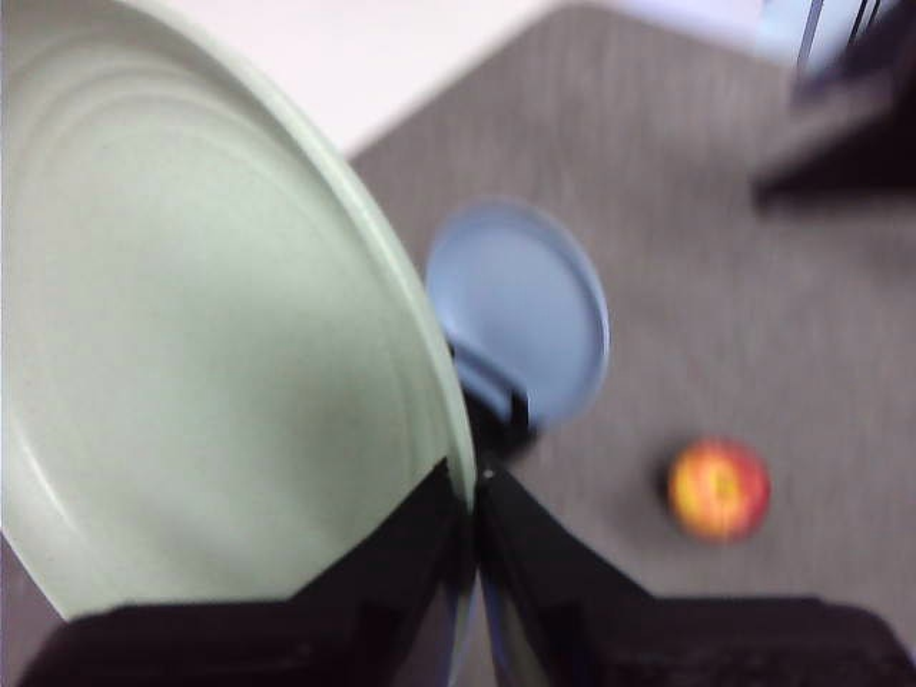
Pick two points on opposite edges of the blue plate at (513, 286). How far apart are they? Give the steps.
Actual size ≈ 19.5 cm
Opposite edges: (483, 204), (561, 418)
Size in pixels = √((561 - 483)² + (418 - 204)²) = 228 px
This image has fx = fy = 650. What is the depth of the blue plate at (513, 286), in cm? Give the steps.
Depth = focal length · actual size / size in pixels = 650 · 19.5 / 228 = 55.6 cm
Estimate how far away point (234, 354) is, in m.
0.17
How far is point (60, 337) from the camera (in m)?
0.19
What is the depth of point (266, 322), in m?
0.16
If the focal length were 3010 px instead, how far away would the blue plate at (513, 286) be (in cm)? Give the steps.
Depth = focal length · actual size / size in pixels = 3010 · 19.5 / 228 = 257.4 cm
